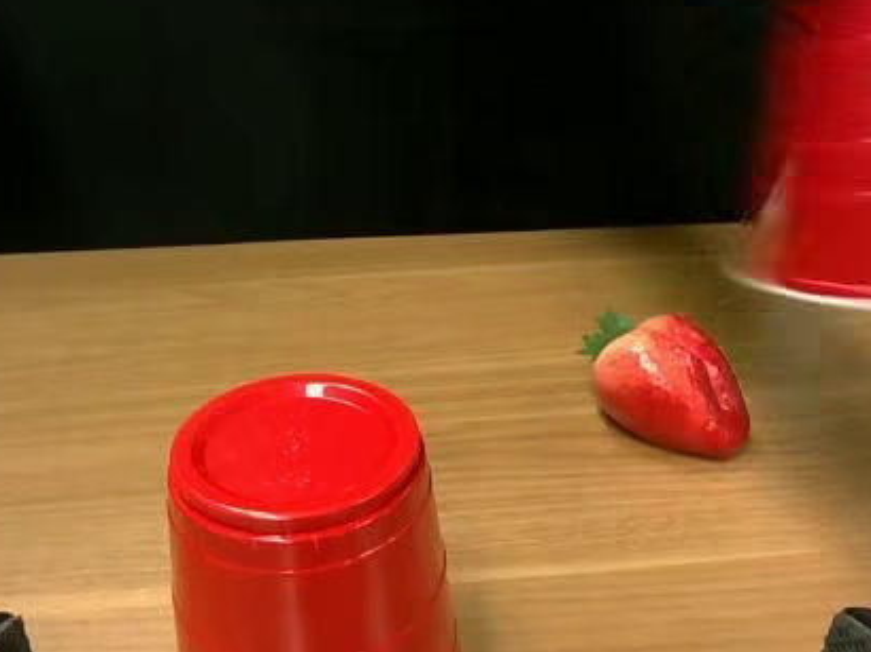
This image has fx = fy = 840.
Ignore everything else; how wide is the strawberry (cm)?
I'd say 6.5 cm.
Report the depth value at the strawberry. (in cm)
37.0 cm, roughly.
